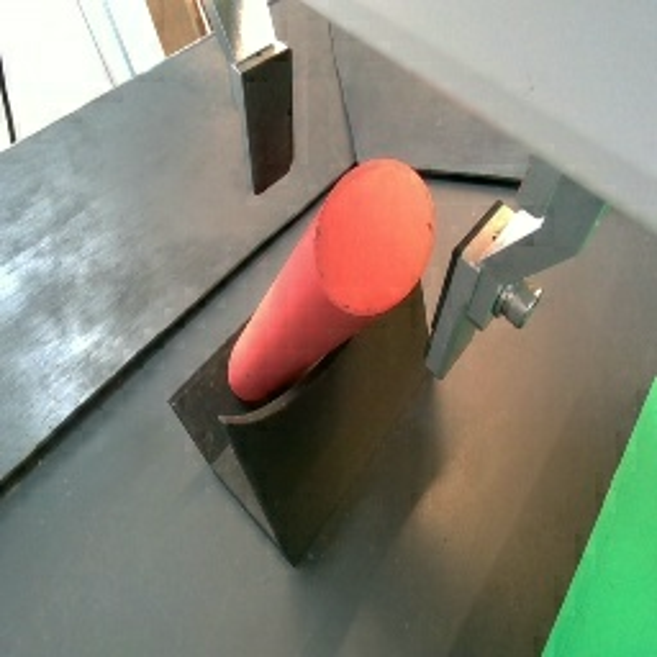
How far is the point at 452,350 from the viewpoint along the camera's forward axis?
12.6 centimetres

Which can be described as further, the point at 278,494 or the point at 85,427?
the point at 85,427

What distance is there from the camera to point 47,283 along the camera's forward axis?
344 mm

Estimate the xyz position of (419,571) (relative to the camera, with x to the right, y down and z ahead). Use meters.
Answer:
(0.042, 0.077, 0.172)

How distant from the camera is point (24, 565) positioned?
0.247 meters

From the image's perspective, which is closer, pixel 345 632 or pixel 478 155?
pixel 345 632

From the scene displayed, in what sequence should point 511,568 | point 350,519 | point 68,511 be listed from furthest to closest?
point 68,511 > point 350,519 > point 511,568

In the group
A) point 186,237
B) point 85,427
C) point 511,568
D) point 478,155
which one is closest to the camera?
point 511,568

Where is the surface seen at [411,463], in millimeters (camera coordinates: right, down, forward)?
(47, 51, 206)

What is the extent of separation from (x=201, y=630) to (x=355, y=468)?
9.3 centimetres

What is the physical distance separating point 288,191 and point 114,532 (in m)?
0.302

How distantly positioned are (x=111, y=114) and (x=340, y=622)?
16.43 inches

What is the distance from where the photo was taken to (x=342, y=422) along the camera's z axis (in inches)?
7.62

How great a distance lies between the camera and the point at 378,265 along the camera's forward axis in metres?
0.129

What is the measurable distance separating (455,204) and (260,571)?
0.907 feet

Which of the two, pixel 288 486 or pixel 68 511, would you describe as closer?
pixel 288 486

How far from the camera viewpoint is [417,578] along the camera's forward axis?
0.170m

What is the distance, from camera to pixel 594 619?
0.331 ft

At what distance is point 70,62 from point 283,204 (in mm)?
285

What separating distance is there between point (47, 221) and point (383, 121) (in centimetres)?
34.4

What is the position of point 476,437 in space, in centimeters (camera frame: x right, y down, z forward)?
(7.9, 4.0, 20.3)

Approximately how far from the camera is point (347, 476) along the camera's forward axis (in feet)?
0.675

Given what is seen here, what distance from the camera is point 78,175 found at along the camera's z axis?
0.380 metres
